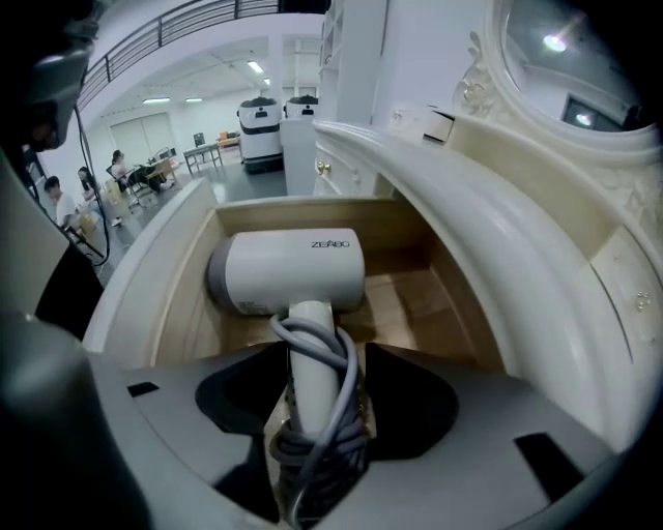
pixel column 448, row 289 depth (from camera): 17.0 centimeters.
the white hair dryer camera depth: 10.9 centimeters.
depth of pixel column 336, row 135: 21.3 centimeters.
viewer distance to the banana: Not found.
